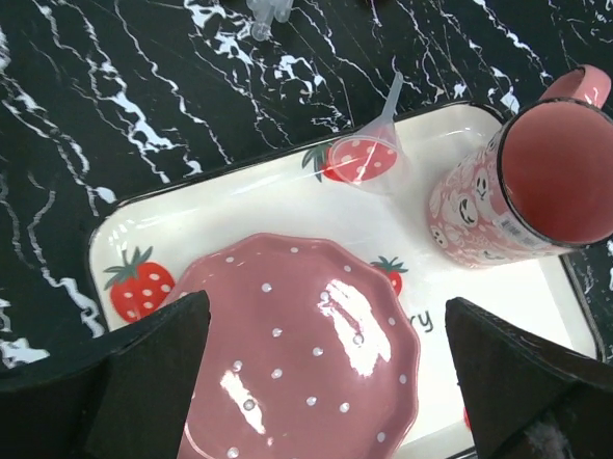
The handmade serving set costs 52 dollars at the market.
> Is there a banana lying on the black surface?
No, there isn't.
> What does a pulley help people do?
A pulley helps people lift heavy loads by changing the direction of a pulling force or reducing the effort needed.
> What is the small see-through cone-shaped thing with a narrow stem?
It is a small clear plastic funnel.
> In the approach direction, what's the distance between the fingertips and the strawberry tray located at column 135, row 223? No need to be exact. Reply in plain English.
In the gripper's forward direction, the gap from the tips to the strawberry tray located at column 135, row 223 measures 13 cm.
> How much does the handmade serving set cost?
52 dollars
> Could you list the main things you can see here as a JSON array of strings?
["pink plate with white dots", "pink mug", "small clear funnel", "white tray with strawberries", "black marbled surface", "dark gripper fingers"]
